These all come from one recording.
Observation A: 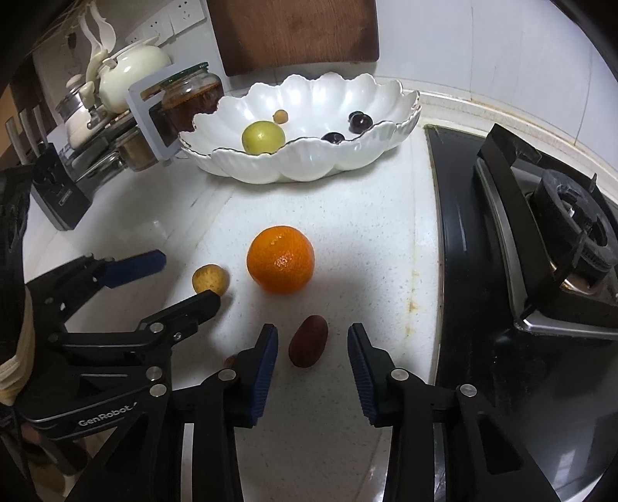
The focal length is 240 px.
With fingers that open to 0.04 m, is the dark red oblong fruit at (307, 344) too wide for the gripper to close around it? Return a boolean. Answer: false
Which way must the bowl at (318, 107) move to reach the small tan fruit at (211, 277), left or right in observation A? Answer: left
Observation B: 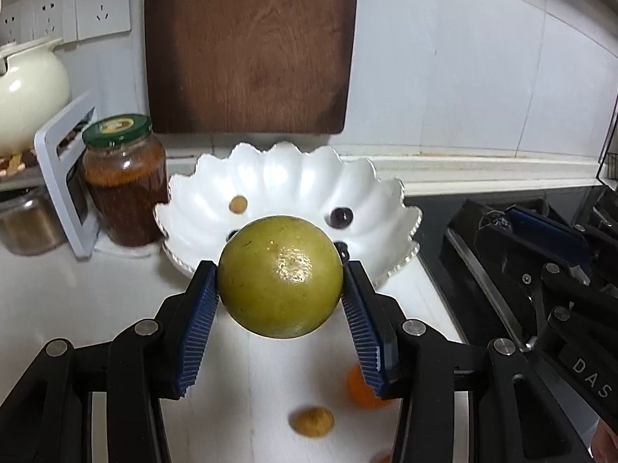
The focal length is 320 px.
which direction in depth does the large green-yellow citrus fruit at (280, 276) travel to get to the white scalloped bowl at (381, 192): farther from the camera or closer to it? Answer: farther
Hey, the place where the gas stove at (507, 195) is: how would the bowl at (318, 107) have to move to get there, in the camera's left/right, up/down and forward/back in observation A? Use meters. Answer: right by 0.149 m / down by 0.195 m / back by 0.178 m
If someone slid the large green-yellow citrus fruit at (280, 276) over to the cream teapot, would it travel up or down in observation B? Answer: up
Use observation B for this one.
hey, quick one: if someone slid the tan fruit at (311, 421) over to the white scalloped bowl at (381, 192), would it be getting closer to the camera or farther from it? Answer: farther
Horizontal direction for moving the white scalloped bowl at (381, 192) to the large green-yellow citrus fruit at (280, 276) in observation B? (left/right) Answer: left
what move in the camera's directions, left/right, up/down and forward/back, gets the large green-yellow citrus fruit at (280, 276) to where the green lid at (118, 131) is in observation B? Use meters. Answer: left by 0.172 m / up by 0.087 m / forward by 0.207 m
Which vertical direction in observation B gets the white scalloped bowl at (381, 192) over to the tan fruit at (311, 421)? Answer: down
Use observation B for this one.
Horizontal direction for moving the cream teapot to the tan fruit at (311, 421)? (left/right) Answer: right
